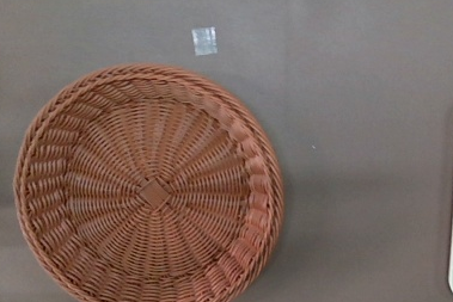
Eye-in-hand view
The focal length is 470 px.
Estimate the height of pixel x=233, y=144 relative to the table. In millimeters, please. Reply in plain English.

Pixel x=233, y=144 is 18 millimetres above the table.

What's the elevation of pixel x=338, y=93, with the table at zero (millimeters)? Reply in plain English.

Measured up from the table, pixel x=338, y=93 is at 0 millimetres.

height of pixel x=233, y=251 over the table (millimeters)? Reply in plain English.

Relative to the table, the height of pixel x=233, y=251 is 26 millimetres.

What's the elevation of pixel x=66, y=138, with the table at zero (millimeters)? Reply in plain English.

Pixel x=66, y=138 is 28 millimetres above the table.

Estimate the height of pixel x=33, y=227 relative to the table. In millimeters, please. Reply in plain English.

Measured up from the table, pixel x=33, y=227 is at 53 millimetres.

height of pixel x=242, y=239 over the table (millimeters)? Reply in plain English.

Relative to the table, the height of pixel x=242, y=239 is 28 millimetres.

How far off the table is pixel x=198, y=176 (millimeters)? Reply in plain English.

Pixel x=198, y=176 is 16 millimetres above the table.

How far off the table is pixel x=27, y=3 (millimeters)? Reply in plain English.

Measured up from the table, pixel x=27, y=3 is at 0 millimetres.

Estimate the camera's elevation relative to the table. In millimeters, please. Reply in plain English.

The camera is 557 millimetres above the table.

